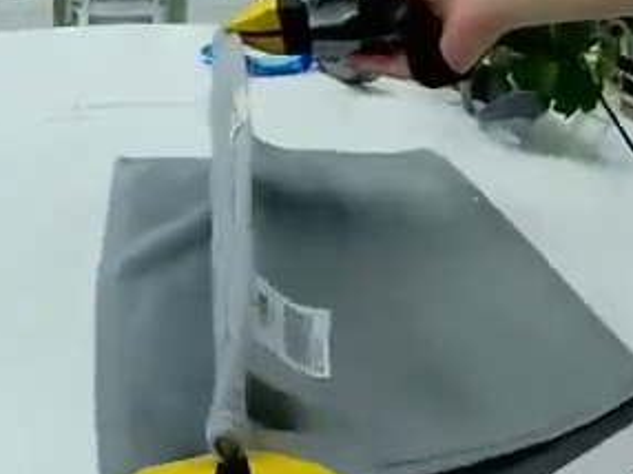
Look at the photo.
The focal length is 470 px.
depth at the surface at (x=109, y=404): 7.7 in
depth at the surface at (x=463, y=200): 18.1 in
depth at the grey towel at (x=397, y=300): 12.2 in
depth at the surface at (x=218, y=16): 101.6 in
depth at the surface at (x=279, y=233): 13.5 in
